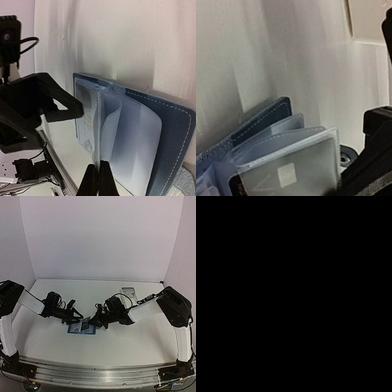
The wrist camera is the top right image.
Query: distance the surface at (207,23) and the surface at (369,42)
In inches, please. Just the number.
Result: 9.9
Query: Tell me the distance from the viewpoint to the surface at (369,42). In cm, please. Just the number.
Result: 32.5
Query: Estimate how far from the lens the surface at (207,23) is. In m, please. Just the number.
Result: 0.116
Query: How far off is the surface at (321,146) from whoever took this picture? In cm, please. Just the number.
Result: 12.8
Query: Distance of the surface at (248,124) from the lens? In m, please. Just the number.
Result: 0.143
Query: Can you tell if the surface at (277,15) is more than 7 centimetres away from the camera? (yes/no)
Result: Yes.
